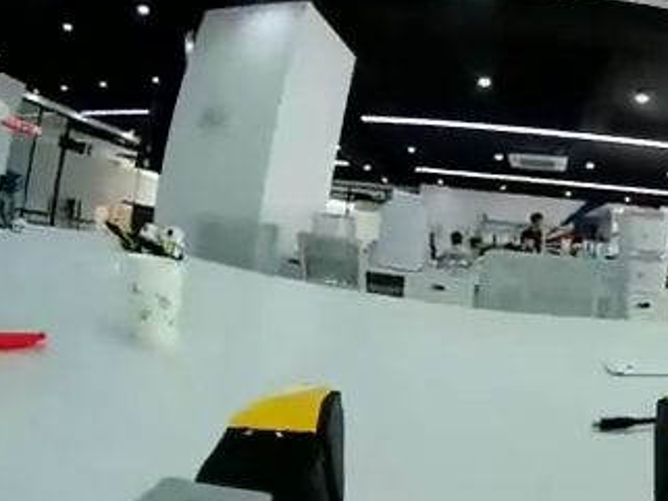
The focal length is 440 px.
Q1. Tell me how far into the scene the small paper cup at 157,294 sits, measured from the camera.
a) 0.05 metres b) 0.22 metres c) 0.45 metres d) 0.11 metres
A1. c)

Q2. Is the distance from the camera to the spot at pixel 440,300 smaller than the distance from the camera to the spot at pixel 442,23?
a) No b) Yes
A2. b)

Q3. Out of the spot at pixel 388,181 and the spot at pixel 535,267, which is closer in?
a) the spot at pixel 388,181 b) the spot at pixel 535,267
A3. b)

